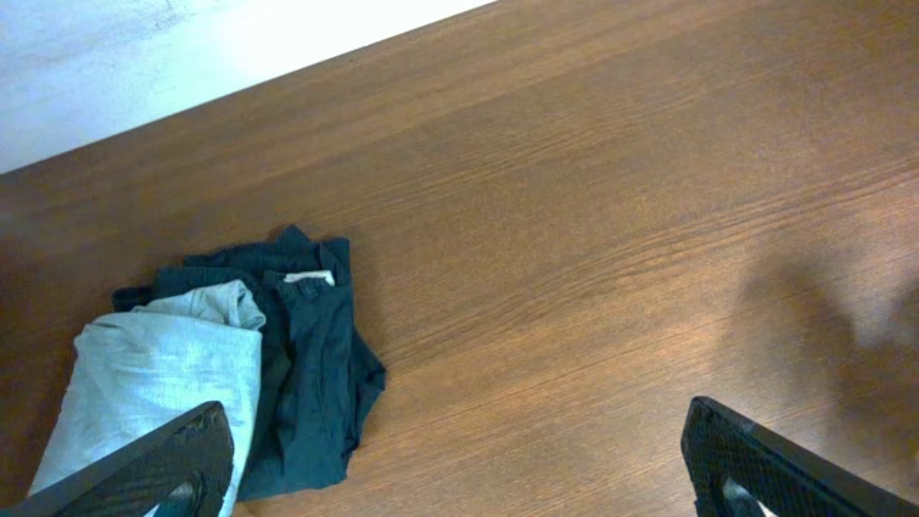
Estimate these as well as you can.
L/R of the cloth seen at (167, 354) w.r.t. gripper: left
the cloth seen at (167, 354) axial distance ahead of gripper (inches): 10.1
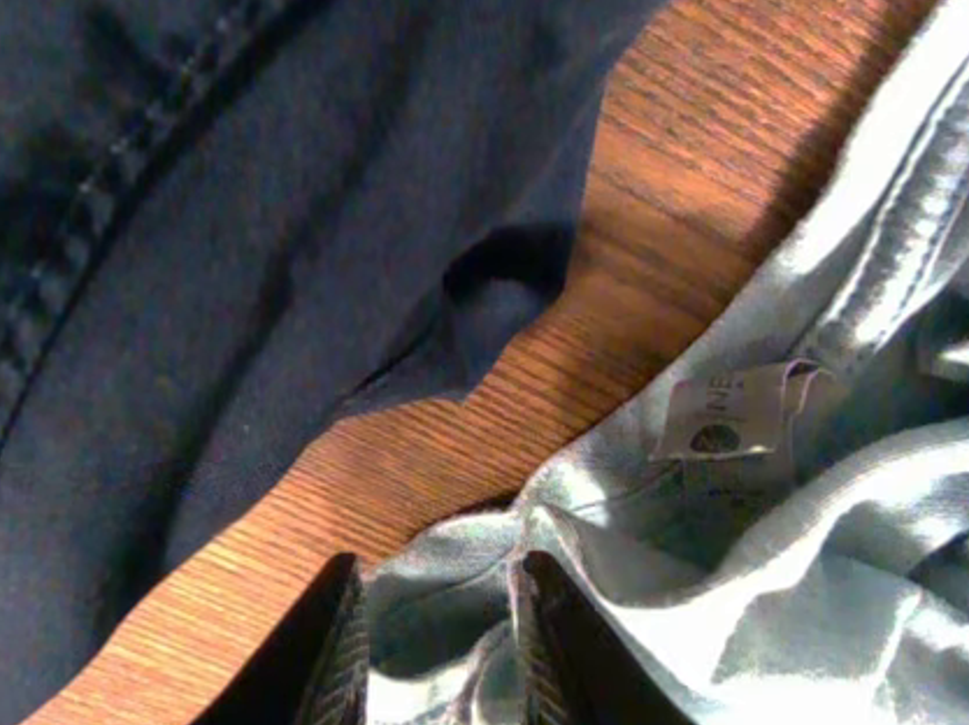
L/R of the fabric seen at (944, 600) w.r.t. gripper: right
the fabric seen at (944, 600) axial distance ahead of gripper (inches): 0.7
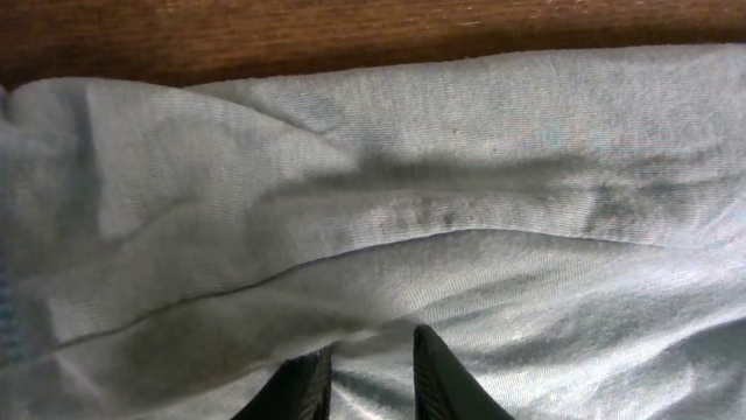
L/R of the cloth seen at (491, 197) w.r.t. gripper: right
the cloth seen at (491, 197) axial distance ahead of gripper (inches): 0.3
